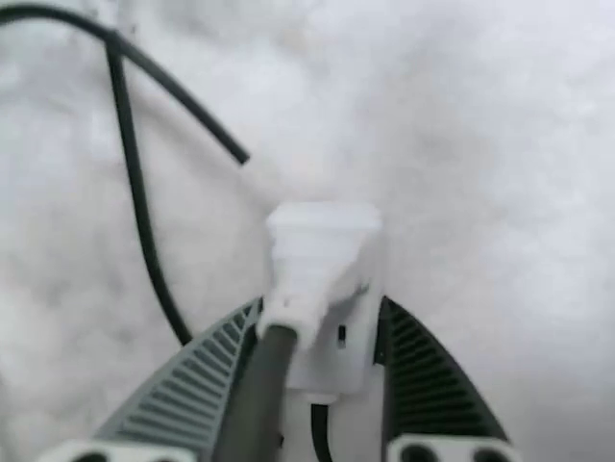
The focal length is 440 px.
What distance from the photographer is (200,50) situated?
10.1cm

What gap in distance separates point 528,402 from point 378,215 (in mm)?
74

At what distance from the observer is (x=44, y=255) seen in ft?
0.395

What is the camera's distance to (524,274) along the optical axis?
0.379ft

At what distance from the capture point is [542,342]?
12.2 cm

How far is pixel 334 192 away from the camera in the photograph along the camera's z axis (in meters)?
0.110

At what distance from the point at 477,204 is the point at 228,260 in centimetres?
6.6

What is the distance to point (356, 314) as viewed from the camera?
10.4 cm

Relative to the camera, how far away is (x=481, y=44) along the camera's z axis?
0.321 ft

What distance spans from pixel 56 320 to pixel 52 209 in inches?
1.33

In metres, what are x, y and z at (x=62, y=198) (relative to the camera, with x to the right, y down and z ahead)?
(-0.061, -0.007, 0.115)

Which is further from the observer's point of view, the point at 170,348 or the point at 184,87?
the point at 170,348

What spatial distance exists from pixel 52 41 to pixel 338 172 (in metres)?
0.074

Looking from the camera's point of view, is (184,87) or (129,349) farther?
(129,349)

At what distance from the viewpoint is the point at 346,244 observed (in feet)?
0.304

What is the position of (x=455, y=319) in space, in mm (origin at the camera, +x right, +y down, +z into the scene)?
(44, 26, 121)

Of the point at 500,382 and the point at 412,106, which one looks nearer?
the point at 412,106

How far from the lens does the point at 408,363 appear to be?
93 mm

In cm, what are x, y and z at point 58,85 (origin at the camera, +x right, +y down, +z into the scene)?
(-5.7, -3.4, 10.5)

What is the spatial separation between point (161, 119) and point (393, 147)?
0.057 meters

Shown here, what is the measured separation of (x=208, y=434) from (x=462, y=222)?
0.077 metres
